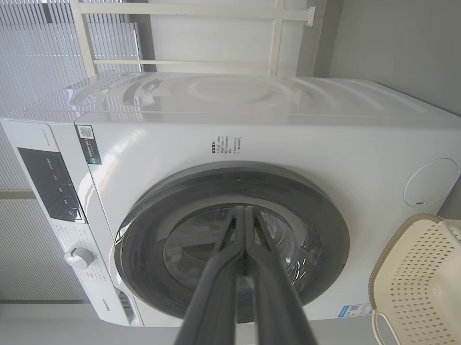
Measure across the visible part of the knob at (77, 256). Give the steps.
True size ~ 5.1 cm
Endpoints: (69, 250), (89, 265)
Apparent size = sqrt((89 - 69)**2 + (265 - 250)**2) = 25 px
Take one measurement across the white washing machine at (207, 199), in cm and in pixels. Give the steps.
True size ~ 78.9 cm
Endpoints: (38, 199), (444, 199)
Apparent size = 444 - 38 = 406 px
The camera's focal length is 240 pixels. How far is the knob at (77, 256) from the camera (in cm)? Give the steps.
Distance = focal length * true size / apparent size = 240 * 5.1 / 25 = 49.0 cm
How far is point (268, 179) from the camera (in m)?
0.40
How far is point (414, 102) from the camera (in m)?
0.57
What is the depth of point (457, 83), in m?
0.48
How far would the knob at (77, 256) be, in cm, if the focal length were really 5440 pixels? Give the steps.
Distance = focal length * true size / apparent size = 5440 * 5.1 / 25 = 1109.8 cm
